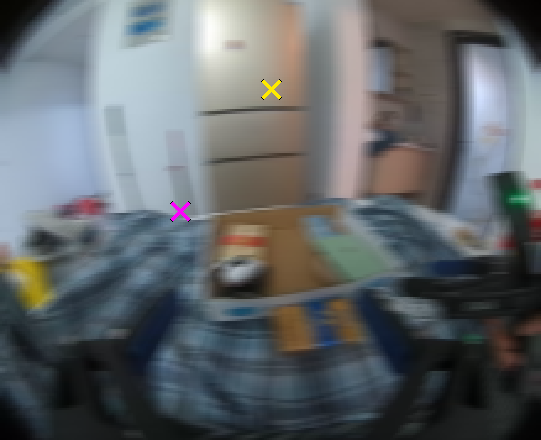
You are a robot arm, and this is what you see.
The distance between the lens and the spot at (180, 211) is 158 cm.
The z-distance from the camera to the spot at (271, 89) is 85 cm.
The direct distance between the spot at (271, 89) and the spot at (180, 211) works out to 116 cm.
